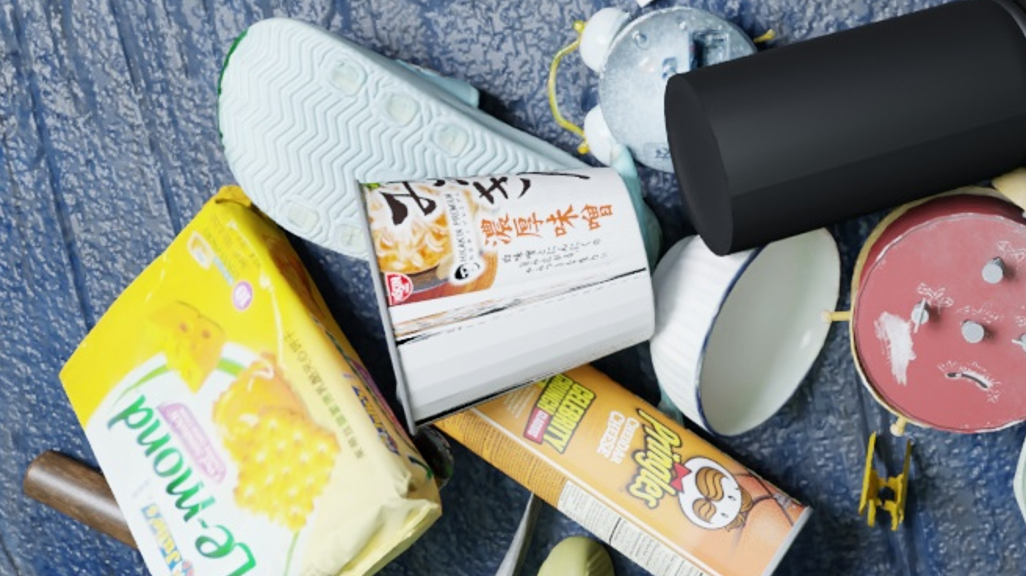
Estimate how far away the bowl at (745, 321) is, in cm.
73.3
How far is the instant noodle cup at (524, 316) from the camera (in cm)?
68.7
